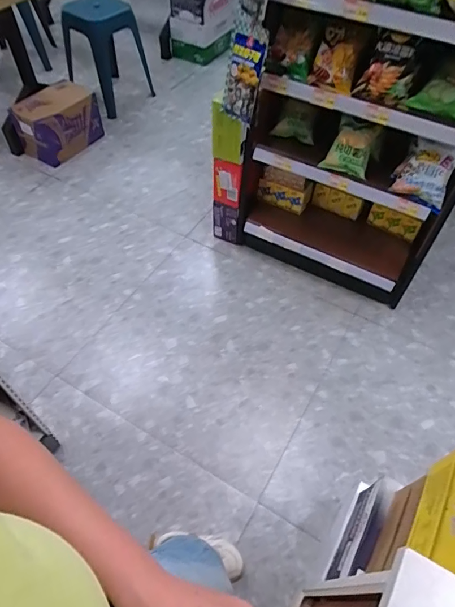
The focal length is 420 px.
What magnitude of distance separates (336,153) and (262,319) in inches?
25.04

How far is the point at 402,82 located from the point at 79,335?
1.31 metres

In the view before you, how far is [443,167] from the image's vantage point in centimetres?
130.3

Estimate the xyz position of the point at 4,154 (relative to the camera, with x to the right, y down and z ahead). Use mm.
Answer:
(-1135, -755, 2152)

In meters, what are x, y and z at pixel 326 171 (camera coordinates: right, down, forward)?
(0.343, -0.453, 1.451)

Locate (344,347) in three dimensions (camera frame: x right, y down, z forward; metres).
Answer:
(0.430, 0.162, 1.526)

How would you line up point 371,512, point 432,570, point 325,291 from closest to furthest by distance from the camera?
point 432,570, point 371,512, point 325,291

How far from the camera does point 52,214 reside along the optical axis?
6.217 feet

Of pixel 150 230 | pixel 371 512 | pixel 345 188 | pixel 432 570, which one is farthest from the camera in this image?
pixel 150 230

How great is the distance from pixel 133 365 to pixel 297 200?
0.93 m

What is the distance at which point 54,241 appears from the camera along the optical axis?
5.926ft

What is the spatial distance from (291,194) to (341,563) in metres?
1.31

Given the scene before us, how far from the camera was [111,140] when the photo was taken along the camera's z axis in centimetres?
240.4

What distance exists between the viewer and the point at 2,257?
1711 millimetres

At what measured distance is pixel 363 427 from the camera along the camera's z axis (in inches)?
52.74

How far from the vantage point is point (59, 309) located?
1.60m

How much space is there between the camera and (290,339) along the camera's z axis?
152.7 centimetres

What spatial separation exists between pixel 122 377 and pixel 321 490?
74.1cm

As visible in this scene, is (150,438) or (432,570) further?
(150,438)

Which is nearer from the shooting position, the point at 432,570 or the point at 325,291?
the point at 432,570

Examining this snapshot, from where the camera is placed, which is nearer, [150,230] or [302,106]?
[302,106]

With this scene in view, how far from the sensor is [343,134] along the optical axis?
1.42 metres

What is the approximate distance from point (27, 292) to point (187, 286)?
2.061 feet
